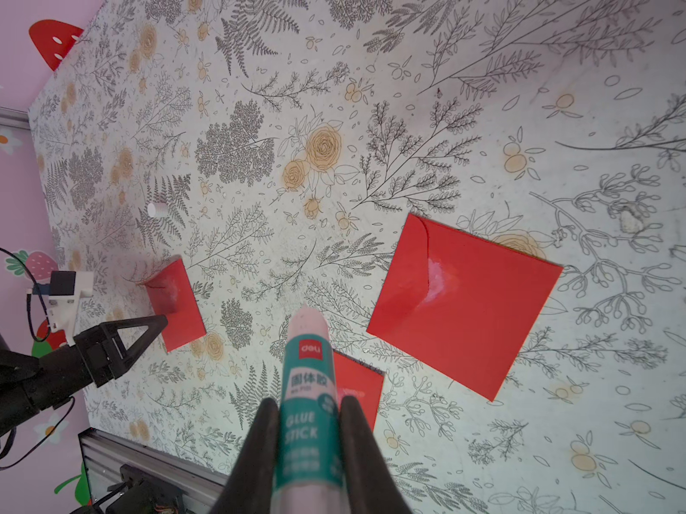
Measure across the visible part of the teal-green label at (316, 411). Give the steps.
Actual span ≈ 1.6 cm
Opposite edges: (280, 411), (337, 411)
Span in the image = 337 − 280 = 57 px
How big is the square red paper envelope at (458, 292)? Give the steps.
Actual span ≈ 10.9 cm
Opposite edges: (423, 361), (486, 241)
Span in the image = √((486 − 423)² + (361 − 241)²) = 136 px
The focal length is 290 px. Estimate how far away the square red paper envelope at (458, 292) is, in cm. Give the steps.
Depth = focal length × actual span / span in the image = 290 × 10.9 / 136 = 23.2 cm
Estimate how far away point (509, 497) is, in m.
0.233
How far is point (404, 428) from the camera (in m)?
0.274
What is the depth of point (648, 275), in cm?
17.9
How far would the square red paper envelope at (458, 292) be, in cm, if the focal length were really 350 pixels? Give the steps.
Depth = focal length × actual span / span in the image = 350 × 10.9 / 136 = 28.1 cm
